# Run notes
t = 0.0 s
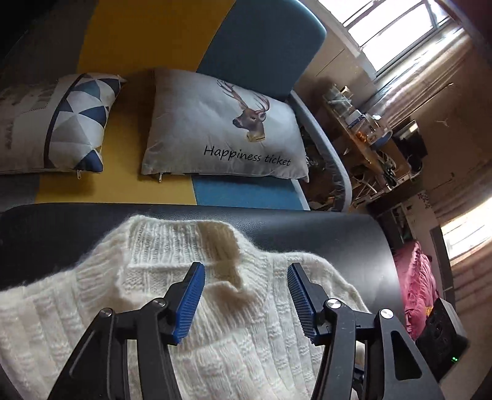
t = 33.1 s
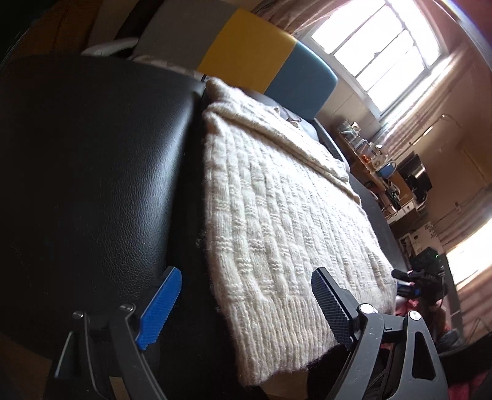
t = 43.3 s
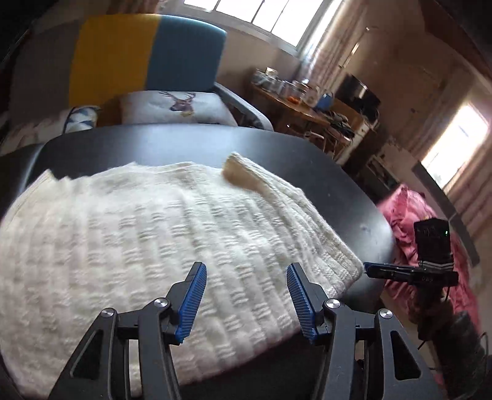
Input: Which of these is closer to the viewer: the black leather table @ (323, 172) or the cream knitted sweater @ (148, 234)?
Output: cream knitted sweater
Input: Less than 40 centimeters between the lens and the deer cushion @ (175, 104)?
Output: no
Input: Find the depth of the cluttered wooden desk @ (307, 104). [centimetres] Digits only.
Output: 129.4
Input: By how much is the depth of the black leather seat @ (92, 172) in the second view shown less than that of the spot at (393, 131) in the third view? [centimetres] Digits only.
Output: 171.5
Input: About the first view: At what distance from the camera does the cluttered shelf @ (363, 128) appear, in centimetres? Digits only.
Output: 87.2
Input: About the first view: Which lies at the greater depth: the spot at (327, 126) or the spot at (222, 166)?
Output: spot at (327, 126)
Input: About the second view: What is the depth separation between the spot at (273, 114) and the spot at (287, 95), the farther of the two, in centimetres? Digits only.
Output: 51.0
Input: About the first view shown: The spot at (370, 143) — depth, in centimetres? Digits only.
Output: 108.9
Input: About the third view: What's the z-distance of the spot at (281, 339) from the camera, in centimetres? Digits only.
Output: 13.8
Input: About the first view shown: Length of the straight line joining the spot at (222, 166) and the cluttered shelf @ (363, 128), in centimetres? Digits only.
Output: 94.8
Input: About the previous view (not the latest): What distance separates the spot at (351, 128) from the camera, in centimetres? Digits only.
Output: 121.9
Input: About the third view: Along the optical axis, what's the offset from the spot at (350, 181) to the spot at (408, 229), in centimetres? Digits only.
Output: 9.8
